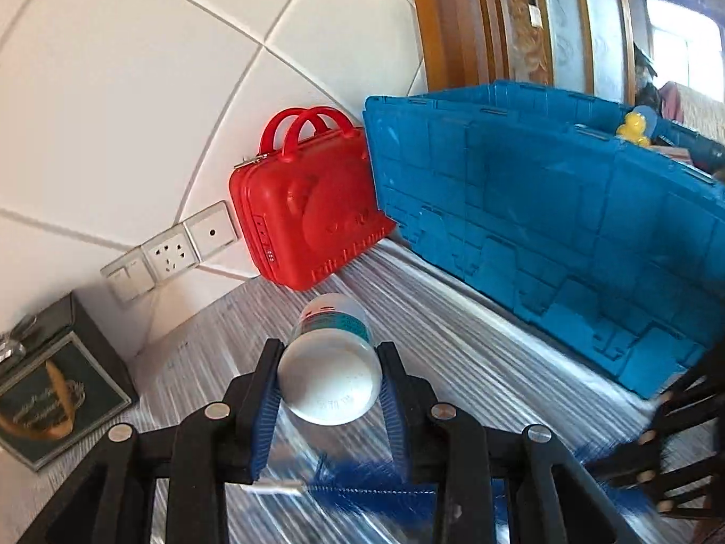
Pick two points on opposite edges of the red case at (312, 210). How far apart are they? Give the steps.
Real span ≈ 29.1 cm
Endpoints: (279, 112), (333, 273)
Span in pixels = √((333 − 279)² + (273 − 112)²) = 170 px
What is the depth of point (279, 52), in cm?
50.1
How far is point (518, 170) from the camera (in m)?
0.280
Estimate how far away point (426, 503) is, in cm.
25.7
